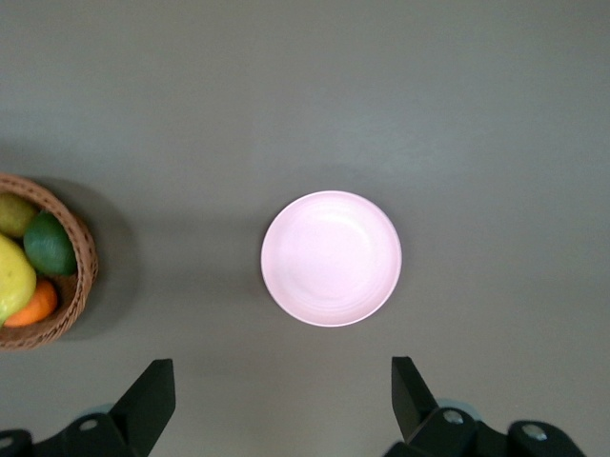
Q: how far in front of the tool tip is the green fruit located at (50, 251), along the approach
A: 314 mm.
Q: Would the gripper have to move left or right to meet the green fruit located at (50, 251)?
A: Left.
